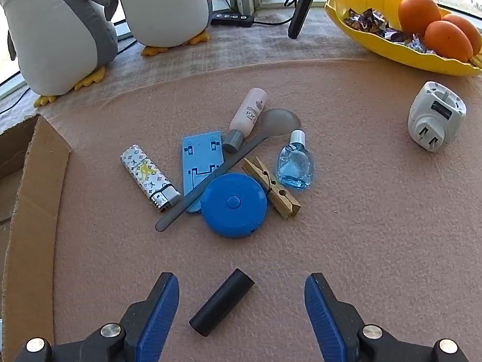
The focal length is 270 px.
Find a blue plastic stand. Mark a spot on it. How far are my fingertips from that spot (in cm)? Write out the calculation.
Where the fingertips would meet: pixel (243, 283), depth ~ 12.9 cm
Blue plastic stand: pixel (200, 159), depth ~ 23.6 cm
Ahead = object depth - fingertip depth = 23.6 - 12.9 = 10.7 cm
Right of the fingertips ~ -3.7 cm
Down from the fingertips ~ -7.9 cm
Total distance = sqrt(ahead**2 + right**2 + down**2) = sqrt(10.7**2 + (-3.7)**2 + (-7.9)**2) = 13.8 cm
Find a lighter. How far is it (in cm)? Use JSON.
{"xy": [150, 177], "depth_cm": 23.0}
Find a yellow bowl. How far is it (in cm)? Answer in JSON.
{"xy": [369, 38], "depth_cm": 23.7}
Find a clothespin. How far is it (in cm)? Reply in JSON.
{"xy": [270, 188], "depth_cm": 20.6}
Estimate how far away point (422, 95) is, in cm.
19.5
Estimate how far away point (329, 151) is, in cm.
22.9
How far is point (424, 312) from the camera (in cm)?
16.0
